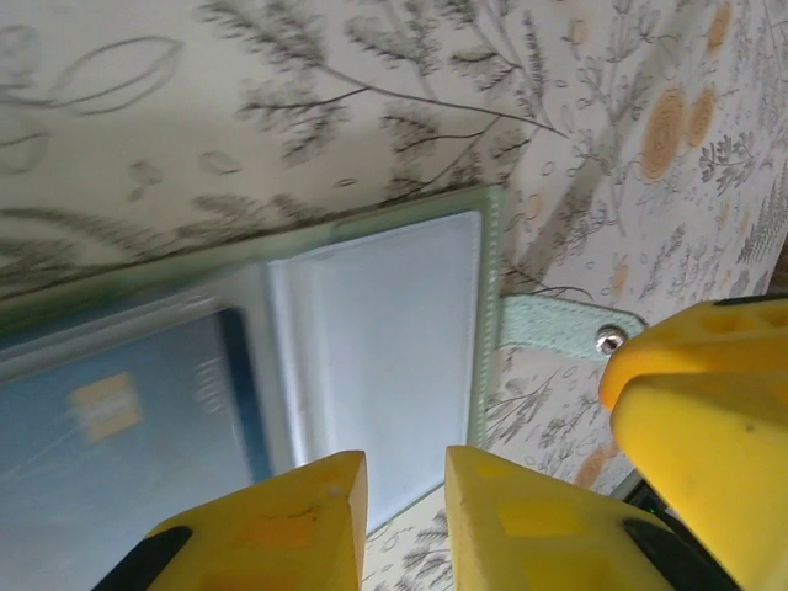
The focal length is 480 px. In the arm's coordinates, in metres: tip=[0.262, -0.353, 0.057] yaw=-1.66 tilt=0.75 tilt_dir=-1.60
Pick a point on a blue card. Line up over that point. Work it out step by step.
Blue card: pixel (123, 419)
Going straight down, the gripper lands at: (317, 402)
Offset right in the picture ~ -0.040 m
Offset up in the picture ~ 0.018 m (measured in the arm's xy plane; from this camera angle, the point appears below the landing spot)
Picture right, in the arm's axes = (cos(yaw), sin(yaw)) = (cos(-1.66), sin(-1.66)) = (-0.089, -0.996)
Picture up, in the arm's axes = (-sin(yaw), cos(yaw)) = (0.996, -0.089)
Move = offset right * picture right + offset up * picture up = -0.040 * (-0.089, -0.996) + 0.018 * (0.996, -0.089) = (0.021, 0.038) m
New position = tip + move = (0.262, -0.353) + (0.021, 0.038) = (0.283, -0.315) m
Length of the move = sqrt(0.021**2 + 0.038**2) = 0.043 m
Lined up before the move (within 0.02 m)? 0.043 >= 0.02, so no
